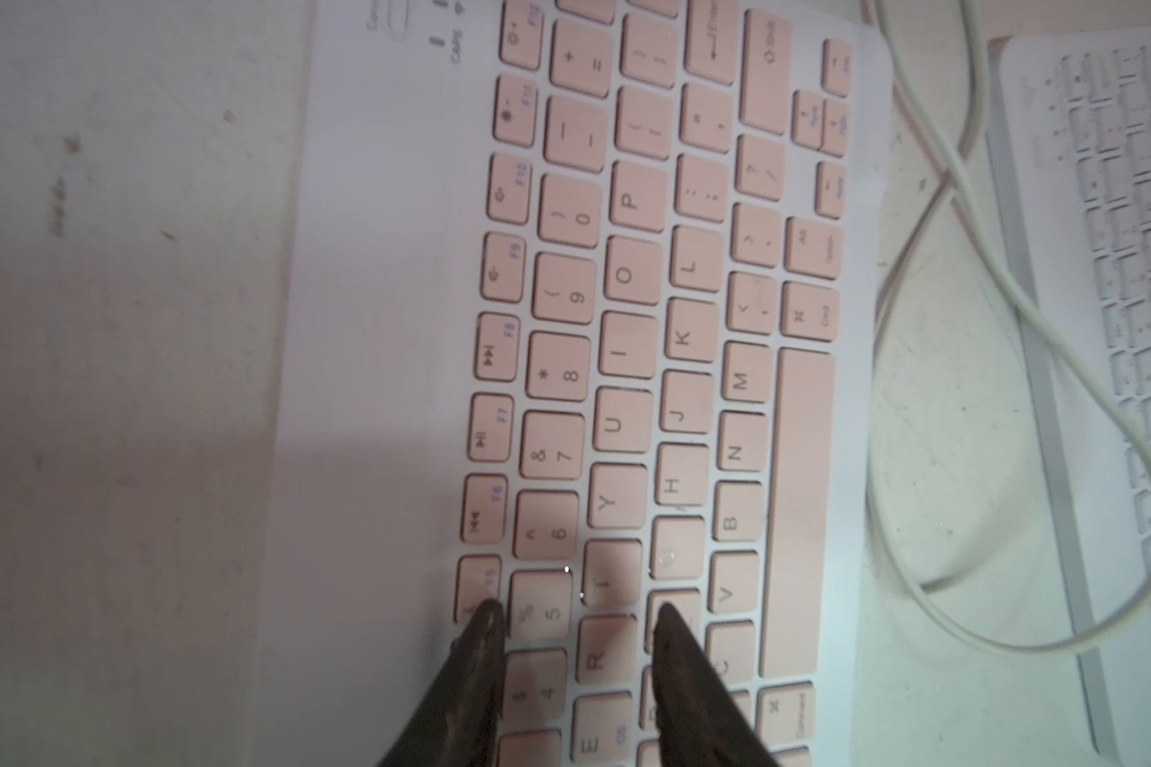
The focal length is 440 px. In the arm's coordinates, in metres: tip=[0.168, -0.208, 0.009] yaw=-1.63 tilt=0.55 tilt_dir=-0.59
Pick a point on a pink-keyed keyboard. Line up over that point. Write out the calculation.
Pink-keyed keyboard: pixel (730, 465)
Going straight down, the gripper lands at: (574, 627)
Error right in the picture ~ 0.039 m
Error up in the picture ~ 0.030 m
Picture right, in the arm's axes = (cos(yaw), sin(yaw)) = (cos(-1.63), sin(-1.63)) = (-0.059, -0.998)
Picture up, in the arm's axes = (-sin(yaw), cos(yaw)) = (0.998, -0.059)
Move = error right * picture right + error up * picture up = 0.039 * (-0.059, -0.998) + 0.030 * (0.998, -0.059) = (0.028, -0.041) m
Goal = tip + move = (0.168, -0.208) + (0.028, -0.041) = (0.196, -0.249) m
Length of the move = sqrt(0.028**2 + (-0.041)**2) = 0.050 m
Lined up already (within 0.02 m)? 0.050 >= 0.02, so no
